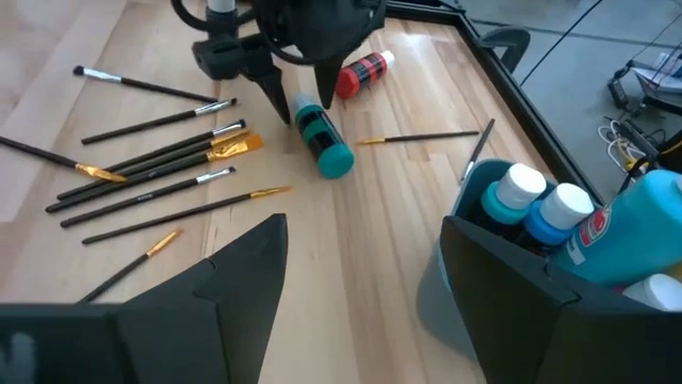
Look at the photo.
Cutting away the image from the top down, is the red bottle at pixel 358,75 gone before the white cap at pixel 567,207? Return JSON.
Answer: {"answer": "yes"}
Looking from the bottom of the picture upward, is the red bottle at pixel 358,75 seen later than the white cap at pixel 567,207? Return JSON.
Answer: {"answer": "yes"}
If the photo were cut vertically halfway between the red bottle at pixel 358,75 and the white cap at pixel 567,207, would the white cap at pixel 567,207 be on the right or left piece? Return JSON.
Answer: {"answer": "right"}
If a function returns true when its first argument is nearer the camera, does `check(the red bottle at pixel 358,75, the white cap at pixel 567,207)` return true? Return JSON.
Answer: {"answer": "no"}
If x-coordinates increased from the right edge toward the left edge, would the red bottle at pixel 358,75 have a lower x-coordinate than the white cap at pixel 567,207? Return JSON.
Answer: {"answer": "no"}
